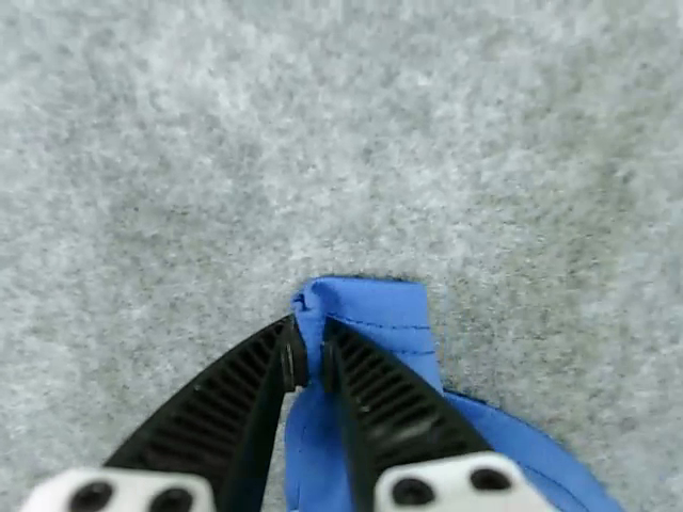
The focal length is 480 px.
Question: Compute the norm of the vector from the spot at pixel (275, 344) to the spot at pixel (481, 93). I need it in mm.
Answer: 73 mm

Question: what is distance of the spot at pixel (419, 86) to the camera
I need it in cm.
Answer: 10.0 cm

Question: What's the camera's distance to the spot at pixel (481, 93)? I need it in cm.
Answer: 10.0 cm

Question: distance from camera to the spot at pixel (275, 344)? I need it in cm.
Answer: 11.9 cm

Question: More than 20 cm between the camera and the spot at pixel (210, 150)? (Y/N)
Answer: N

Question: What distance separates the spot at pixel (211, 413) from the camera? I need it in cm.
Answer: 9.3 cm

